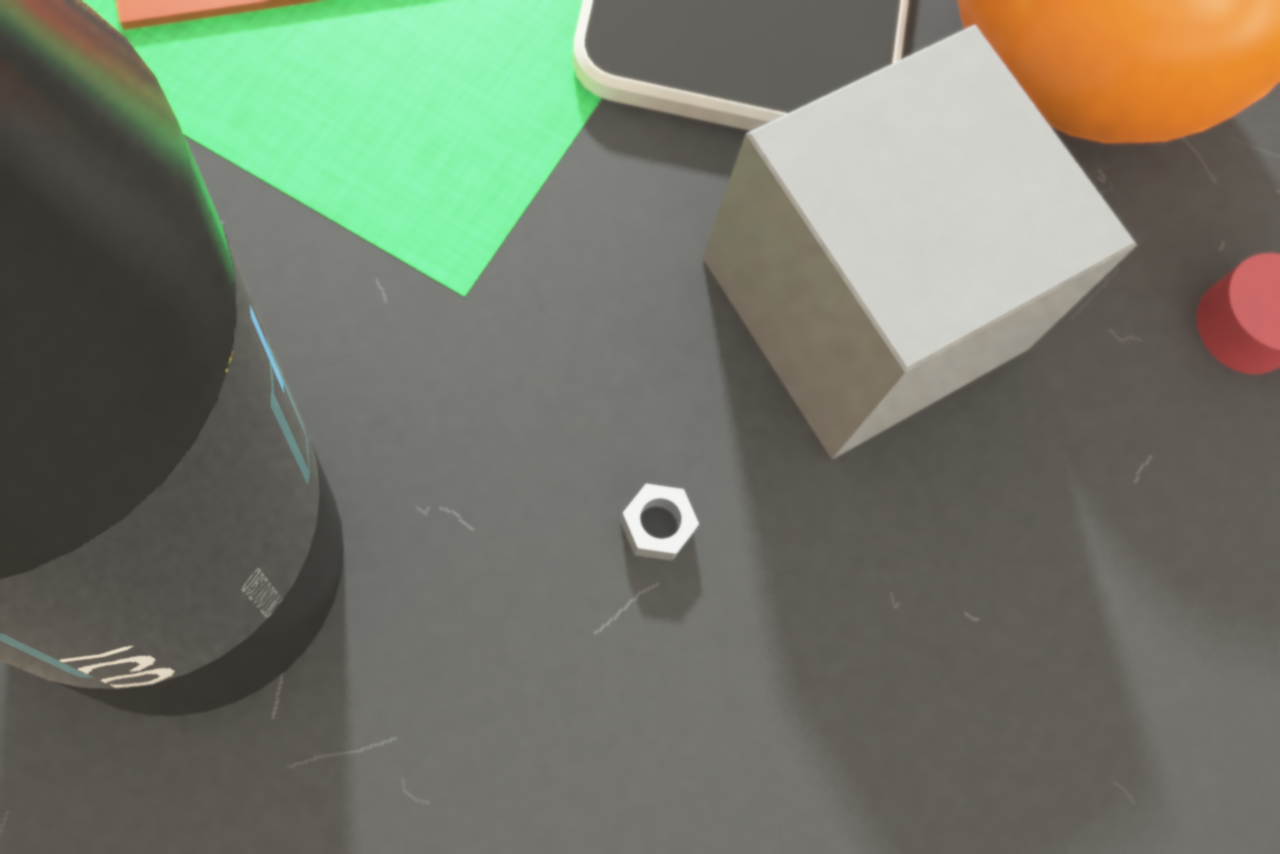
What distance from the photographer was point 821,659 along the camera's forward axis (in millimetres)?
257

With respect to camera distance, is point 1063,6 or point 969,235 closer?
point 969,235

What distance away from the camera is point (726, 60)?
0.945ft

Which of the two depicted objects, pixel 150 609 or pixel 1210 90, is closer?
pixel 150 609

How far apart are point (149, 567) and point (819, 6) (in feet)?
0.672

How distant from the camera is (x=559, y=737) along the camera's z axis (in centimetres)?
24.7

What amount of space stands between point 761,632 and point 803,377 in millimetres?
51

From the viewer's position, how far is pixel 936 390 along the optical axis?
0.262m

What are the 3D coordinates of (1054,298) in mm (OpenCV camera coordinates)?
(75, -23, 239)

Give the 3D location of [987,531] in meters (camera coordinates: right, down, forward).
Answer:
(0.071, 0.021, 0.269)

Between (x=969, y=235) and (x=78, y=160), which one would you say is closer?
(x=78, y=160)

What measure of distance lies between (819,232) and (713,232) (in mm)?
44

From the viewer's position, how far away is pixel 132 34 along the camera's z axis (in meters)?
0.283

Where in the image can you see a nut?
[668, 502]

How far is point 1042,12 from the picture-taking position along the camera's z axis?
0.256m

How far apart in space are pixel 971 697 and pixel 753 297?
0.295 ft

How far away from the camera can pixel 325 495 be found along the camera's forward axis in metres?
0.227

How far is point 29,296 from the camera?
105 millimetres
